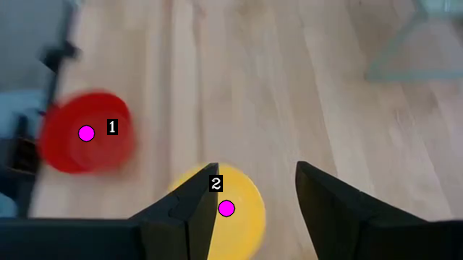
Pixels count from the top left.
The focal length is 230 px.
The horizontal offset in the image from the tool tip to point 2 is 0.02 metres left.
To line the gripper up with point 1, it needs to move 0.23 metres left.
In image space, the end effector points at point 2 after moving down.
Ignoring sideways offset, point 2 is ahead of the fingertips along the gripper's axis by 0.16 metres.
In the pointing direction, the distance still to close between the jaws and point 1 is 0.23 metres.
